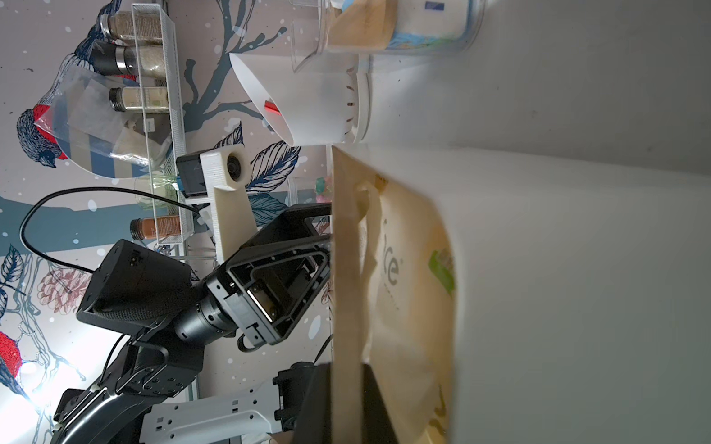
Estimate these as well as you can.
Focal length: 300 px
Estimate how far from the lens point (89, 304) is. around 22.9 centimetres
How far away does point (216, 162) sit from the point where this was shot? around 22.1 centimetres
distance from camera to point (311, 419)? around 7.3 centimetres
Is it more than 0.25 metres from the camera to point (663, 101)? no
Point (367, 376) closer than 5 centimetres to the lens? no
